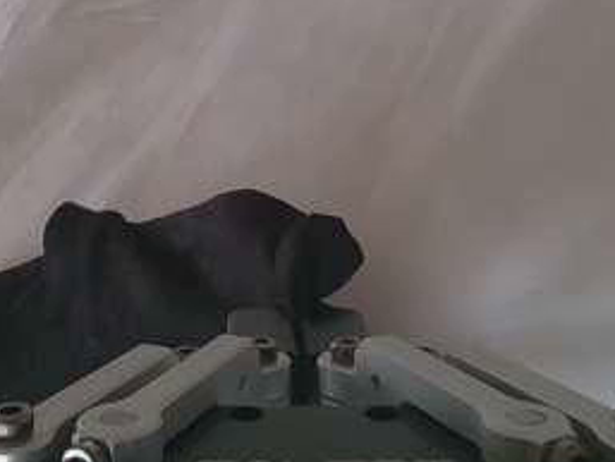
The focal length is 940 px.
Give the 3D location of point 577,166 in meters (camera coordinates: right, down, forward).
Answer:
(0.071, -0.018, 0.252)

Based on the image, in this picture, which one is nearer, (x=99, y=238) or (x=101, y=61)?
(x=99, y=238)

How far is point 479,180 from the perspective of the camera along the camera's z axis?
0.875 ft

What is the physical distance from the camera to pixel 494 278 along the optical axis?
0.24 meters

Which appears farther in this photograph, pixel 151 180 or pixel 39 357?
pixel 151 180

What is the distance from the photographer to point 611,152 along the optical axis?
0.818 ft

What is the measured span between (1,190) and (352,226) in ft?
0.71

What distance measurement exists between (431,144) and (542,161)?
0.04 meters

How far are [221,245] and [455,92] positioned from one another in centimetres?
9.2

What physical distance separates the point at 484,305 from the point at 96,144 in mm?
227

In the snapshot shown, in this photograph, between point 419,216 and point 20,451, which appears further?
point 419,216

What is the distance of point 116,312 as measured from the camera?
284 millimetres

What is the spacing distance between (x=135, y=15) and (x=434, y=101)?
25.7cm

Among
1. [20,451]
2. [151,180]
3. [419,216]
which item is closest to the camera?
[20,451]

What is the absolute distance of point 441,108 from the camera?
29.6 cm

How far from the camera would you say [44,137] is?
0.45m

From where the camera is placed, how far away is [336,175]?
300 millimetres

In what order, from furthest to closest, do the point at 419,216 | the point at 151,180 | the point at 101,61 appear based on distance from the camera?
the point at 101,61
the point at 151,180
the point at 419,216

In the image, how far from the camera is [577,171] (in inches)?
9.88

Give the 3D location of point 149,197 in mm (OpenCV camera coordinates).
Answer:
(-60, -13, 354)

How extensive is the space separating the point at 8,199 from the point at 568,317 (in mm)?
276

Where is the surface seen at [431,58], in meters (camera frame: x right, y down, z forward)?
(0.042, -0.059, 0.318)

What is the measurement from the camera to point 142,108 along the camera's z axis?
41.3 centimetres
